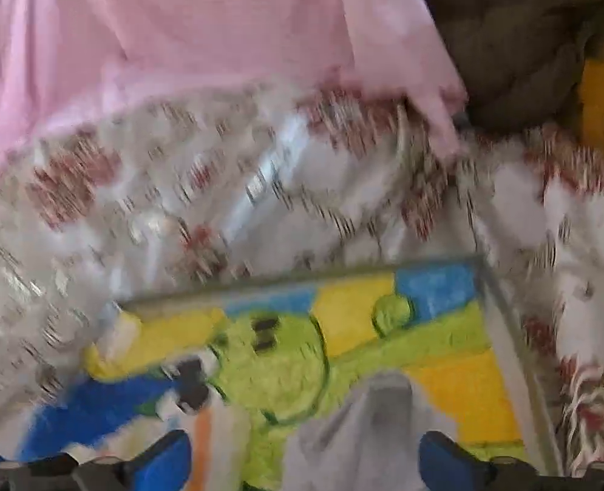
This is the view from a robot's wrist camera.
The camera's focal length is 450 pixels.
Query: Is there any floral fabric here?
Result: Yes, there is.
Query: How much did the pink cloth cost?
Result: I can't tell its price from the photo.
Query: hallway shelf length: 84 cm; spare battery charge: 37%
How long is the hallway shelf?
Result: 84 cm.
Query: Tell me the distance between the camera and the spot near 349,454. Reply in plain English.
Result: 21.4 centimeters or so.
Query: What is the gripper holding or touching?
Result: It doesn't appear to be holding anything, though a grey cloth lies between its fingers.
